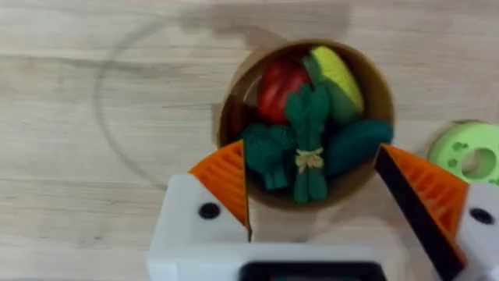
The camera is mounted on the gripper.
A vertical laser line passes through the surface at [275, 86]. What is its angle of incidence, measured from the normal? about 31 degrees
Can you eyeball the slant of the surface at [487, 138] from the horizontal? about 0 degrees
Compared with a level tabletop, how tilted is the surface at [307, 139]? about 20 degrees
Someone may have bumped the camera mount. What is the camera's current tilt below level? about 75 degrees
